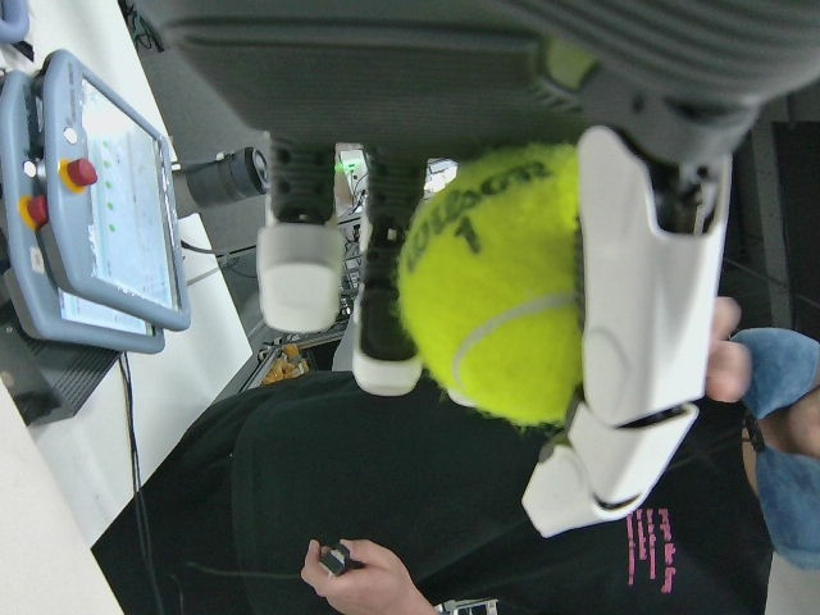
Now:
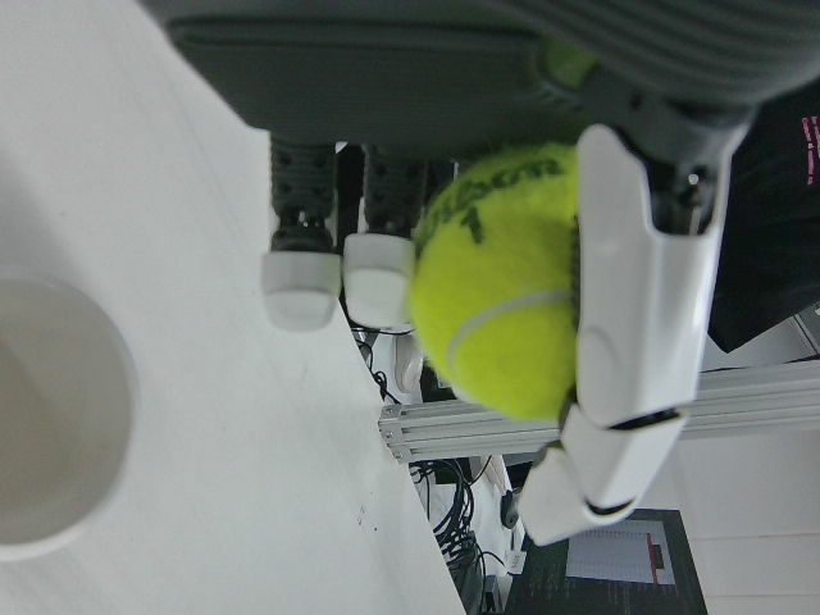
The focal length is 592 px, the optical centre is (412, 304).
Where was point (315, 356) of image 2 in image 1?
out of view
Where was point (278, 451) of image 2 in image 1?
out of view
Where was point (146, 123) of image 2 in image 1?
out of view
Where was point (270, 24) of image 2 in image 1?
on the gripper
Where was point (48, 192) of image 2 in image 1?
out of view
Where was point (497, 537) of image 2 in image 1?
out of view
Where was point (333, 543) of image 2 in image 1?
out of view
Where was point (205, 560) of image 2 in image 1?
out of view
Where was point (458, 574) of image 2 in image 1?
out of view
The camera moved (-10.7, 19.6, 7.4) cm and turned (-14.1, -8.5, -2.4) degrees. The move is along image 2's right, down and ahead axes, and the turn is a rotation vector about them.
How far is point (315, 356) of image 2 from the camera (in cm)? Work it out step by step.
Match in image 1: out of view, so can't triangulate
Depth ≈ 56.3 cm
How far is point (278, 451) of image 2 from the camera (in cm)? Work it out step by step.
Match in image 1: out of view, so can't triangulate
Depth ≈ 48.3 cm
